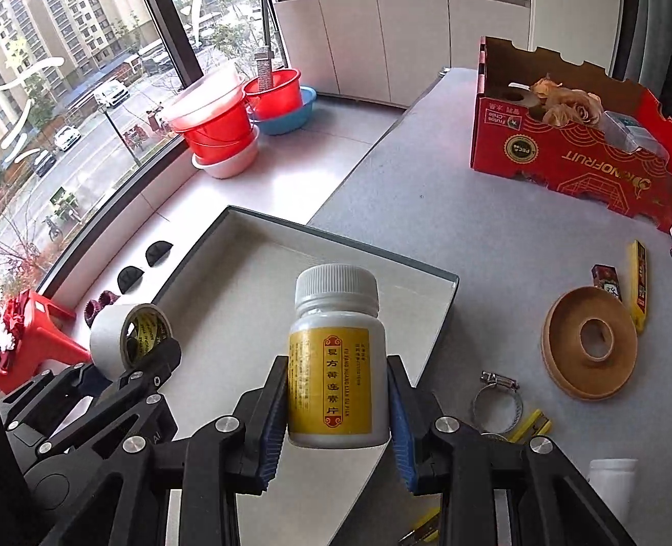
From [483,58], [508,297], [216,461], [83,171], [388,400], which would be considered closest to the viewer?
[216,461]

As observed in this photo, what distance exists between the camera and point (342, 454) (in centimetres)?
17.4

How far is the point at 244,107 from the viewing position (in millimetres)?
1134

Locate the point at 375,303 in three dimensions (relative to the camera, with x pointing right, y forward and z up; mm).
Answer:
(13, 108, -11)

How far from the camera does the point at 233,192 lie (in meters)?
1.224

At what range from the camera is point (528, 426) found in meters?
0.156

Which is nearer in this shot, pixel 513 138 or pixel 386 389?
pixel 386 389

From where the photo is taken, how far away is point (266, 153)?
4.374 feet

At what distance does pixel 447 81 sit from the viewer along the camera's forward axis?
1.377 ft

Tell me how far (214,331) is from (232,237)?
92mm

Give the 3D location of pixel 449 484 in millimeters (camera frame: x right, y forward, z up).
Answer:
(26, 57, -48)

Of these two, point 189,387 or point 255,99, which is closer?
point 189,387

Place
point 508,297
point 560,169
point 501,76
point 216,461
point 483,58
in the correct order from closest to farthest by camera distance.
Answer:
point 216,461 < point 508,297 < point 560,169 < point 483,58 < point 501,76

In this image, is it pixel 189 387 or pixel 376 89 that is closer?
pixel 189 387

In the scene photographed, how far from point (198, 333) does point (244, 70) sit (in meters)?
1.598

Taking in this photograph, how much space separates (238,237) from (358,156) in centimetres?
102.2

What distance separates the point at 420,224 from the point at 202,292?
7.92 inches

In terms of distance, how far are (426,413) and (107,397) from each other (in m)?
0.131

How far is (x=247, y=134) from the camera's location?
1205 mm

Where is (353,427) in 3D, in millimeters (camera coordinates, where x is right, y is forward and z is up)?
(5, 87, -47)

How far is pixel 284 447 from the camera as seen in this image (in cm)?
18.1

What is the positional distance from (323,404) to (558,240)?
25.8 centimetres

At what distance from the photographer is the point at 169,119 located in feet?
3.226
